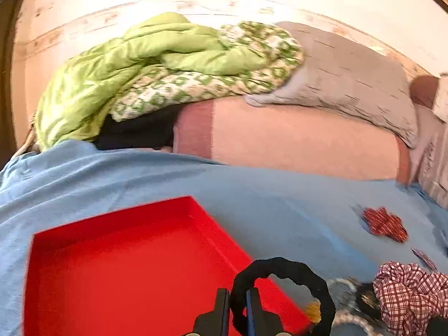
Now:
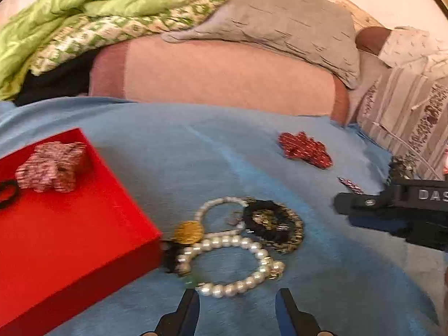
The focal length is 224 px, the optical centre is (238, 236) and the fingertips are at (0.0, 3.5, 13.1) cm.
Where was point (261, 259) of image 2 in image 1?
[368, 333]
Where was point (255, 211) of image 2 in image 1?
[362, 292]
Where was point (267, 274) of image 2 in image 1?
out of view
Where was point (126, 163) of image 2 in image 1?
[240, 233]
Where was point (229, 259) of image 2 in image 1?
[345, 334]
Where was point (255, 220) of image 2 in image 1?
[363, 300]
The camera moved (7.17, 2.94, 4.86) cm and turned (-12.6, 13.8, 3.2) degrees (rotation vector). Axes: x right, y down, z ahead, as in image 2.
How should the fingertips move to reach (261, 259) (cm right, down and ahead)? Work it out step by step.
In image 1: (368, 333)
Lens distortion: too large to triangulate
Estimated depth ≈ 19.2 cm
Right of the camera = (x − centre x) × depth / focal length = (261 − 238) × 19.2 / 224 = 2.0 cm
Down from the camera = (y − centre y) × depth / focal length = (259 − 236) × 19.2 / 224 = 2.0 cm
Offset = (right, down, depth) − fingertips = (2.0, 2.0, 19.2) − (0.0, 3.5, 13.1) = (2.0, -1.5, 6.1) cm
Is that point where the fingertips would close? no
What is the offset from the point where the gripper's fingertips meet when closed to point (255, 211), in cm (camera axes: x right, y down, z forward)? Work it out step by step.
In image 1: (362, 292)
Lens distortion: too large to triangulate
Estimated depth ≈ 21.7 cm
Right of the camera = (x − centre x) × depth / focal length = (255 − 238) × 21.7 / 224 = 1.6 cm
Down from the camera = (y − centre y) × depth / focal length = (211 − 236) × 21.7 / 224 = -2.4 cm
Offset = (right, down, depth) − fingertips = (1.6, -2.4, 21.7) − (0.0, 3.5, 13.1) = (1.6, -5.9, 8.6) cm
Is that point where the fingertips would close? no
